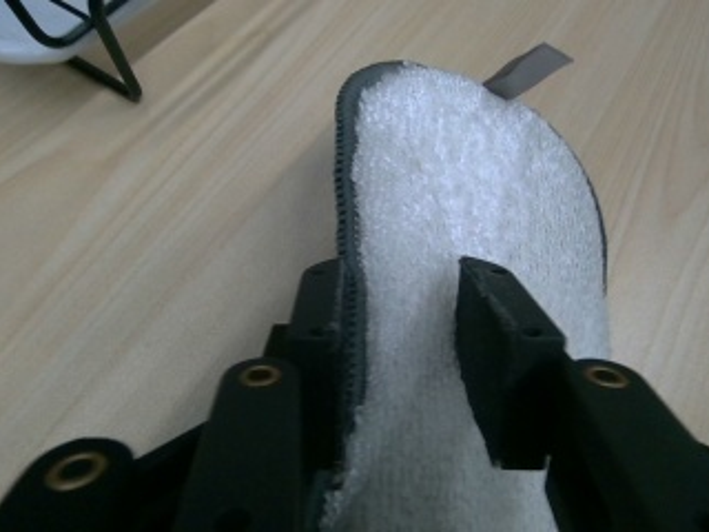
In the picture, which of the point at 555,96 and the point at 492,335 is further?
the point at 555,96

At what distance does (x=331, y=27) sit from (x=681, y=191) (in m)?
0.150

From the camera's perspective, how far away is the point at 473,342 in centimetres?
9.2

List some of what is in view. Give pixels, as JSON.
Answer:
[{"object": "grey tag", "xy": [528, 67]}]

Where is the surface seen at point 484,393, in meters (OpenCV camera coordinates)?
(0.023, 0.023, 0.085)

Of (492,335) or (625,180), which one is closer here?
(492,335)

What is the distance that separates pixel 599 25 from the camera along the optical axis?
8.24 inches

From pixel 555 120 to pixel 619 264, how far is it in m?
0.062

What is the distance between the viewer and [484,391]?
3.35 inches

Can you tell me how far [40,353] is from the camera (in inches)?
5.35

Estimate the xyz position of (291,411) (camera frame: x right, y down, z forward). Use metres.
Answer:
(-0.008, 0.019, 0.061)

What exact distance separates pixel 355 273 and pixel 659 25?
20.8 cm

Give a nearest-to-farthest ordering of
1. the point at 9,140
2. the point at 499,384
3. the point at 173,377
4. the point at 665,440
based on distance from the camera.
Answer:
the point at 665,440, the point at 499,384, the point at 173,377, the point at 9,140

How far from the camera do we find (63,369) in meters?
0.135

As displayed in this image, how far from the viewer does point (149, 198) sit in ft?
0.520

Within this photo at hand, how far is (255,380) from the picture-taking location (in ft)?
0.228

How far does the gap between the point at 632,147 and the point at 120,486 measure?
197mm

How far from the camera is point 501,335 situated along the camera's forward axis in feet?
0.255
